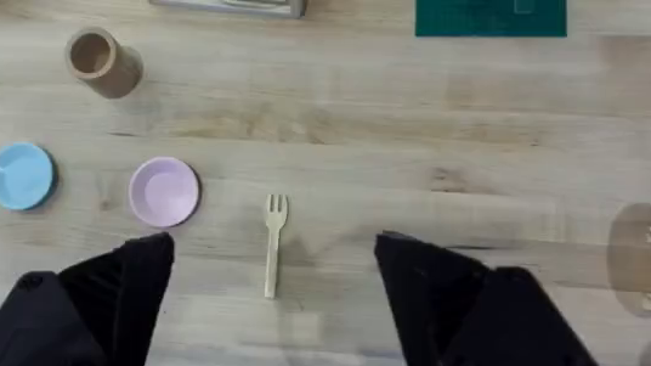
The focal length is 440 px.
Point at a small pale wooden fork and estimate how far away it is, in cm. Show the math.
Location: (275, 243)
Edge pixels: (276, 290), (277, 195)
Size in pixels = sqrt((277 - 276)^2 + (290 - 195)^2) = 95 px
Physical size: about 10.4 cm
Distance from the camera = focal length * physical size / size in pixels = 440 * 10.4 / 95 = 48.2 cm
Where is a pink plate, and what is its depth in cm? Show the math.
Location: (165, 192)
Edge pixels: (128, 192), (201, 192)
Size in pixels = 201 - 128 = 73 px
Physical size: about 8.3 cm
Distance from the camera = focal length * physical size / size in pixels = 440 * 8.3 / 73 = 50.0 cm
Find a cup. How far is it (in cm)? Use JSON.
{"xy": [102, 61], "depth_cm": 49.8}
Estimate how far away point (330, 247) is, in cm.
48.4
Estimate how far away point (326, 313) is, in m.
0.477
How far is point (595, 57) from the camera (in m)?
0.479
